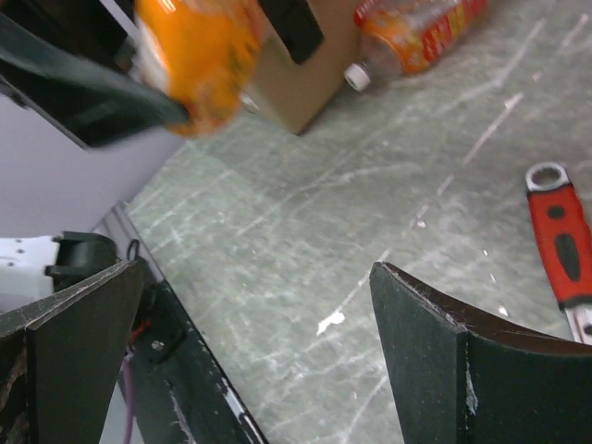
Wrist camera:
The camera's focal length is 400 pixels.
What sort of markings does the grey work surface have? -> Pale scratches and scuffs
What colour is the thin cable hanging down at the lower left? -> The thin cable is purple.
How far back from the lens is the spot at (282,61)? Round it. Write numbers in words. -> forty-nine centimetres
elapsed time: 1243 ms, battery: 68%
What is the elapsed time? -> The elapsed time is 1243 ms.
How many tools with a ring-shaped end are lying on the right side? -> One
How far from the camera would you say the spot at (195,52) is? Round it. Write numbers in words. -> nineteen centimetres
Which one's further back, the spot at (217,190) or the spot at (483,191)? -> the spot at (217,190)
